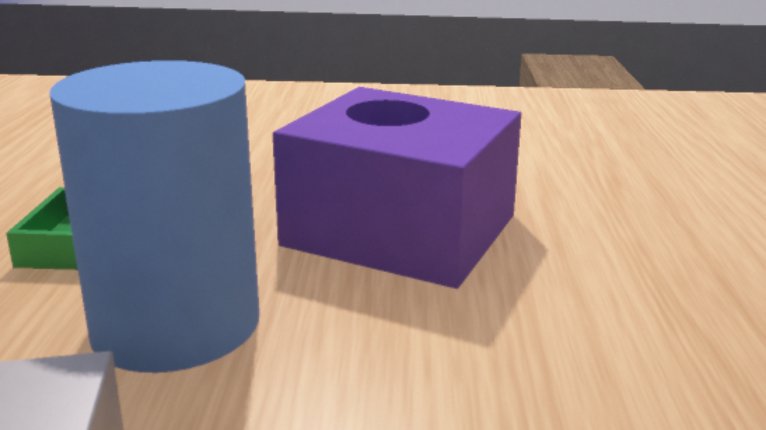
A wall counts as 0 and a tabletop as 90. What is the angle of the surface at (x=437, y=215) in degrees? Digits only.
0
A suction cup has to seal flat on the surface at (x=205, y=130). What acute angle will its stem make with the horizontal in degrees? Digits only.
0
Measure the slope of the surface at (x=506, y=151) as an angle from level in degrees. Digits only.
90
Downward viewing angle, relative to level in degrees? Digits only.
26
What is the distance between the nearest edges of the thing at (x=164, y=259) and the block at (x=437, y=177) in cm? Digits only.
4
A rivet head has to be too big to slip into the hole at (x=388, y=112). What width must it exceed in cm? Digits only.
4
